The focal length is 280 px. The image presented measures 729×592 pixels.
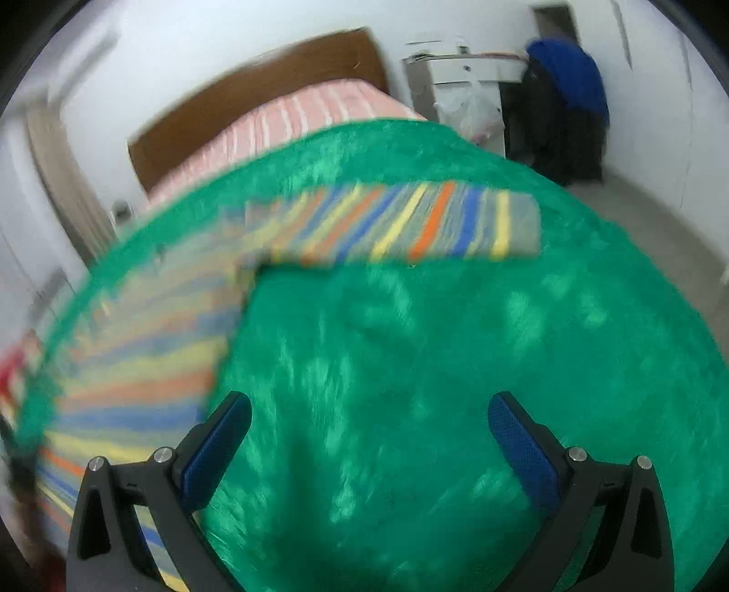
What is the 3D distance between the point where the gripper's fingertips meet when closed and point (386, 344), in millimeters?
51

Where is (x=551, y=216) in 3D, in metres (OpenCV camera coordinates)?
(0.179, -0.091, 0.219)

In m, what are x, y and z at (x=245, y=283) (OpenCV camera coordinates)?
(-0.124, -0.026, 0.264)

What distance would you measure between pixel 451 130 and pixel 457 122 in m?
0.795

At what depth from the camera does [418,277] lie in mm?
210

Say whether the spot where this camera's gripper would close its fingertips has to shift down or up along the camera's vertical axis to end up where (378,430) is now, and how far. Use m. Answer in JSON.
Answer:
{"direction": "down", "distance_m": 0.029}

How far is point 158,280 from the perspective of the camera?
1.193 feet

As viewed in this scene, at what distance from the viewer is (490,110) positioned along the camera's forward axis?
1.148 metres

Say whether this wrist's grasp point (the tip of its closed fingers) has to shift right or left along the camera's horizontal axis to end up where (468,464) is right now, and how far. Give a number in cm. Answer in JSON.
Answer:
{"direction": "right", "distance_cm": 4.9}

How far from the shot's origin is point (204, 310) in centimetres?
25.8

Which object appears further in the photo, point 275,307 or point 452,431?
point 275,307

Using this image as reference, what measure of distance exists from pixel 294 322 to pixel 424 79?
1.624 meters

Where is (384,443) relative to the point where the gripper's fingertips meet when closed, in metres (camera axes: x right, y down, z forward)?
(0.008, 0.034, 0.007)

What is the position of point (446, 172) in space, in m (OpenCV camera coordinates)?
(0.105, -0.182, 0.330)

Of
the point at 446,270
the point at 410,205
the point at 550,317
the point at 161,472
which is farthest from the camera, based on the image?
the point at 410,205

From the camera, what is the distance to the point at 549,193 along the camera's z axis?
0.868ft

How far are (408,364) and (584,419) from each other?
11.0cm

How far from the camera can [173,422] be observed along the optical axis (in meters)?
0.165

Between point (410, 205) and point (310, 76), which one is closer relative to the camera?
point (410, 205)

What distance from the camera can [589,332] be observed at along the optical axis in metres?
0.137

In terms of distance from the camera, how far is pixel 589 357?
0.127 m

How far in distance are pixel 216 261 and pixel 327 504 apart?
32.4cm

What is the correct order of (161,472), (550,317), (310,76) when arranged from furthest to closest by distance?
(310,76), (550,317), (161,472)

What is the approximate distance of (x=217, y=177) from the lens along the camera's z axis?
34.21 inches

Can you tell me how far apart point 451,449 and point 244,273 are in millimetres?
256

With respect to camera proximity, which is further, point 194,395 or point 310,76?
point 310,76

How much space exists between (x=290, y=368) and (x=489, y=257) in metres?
0.171
